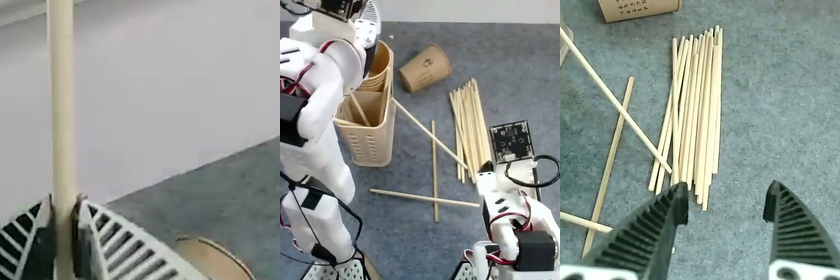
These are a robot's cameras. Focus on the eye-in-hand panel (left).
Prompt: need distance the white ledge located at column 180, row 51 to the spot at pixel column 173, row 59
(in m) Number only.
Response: 0.01

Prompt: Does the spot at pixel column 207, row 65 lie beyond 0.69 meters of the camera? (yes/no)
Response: No

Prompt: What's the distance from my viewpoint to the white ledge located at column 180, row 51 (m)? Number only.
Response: 0.49

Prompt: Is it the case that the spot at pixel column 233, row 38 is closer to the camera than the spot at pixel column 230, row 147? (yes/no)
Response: Yes

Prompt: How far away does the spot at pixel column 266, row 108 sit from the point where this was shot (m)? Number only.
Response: 0.58

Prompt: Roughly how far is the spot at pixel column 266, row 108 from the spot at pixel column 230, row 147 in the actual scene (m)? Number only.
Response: 0.06

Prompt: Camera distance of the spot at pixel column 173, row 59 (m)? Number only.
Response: 0.49

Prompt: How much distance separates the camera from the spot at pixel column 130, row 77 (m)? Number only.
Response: 0.48

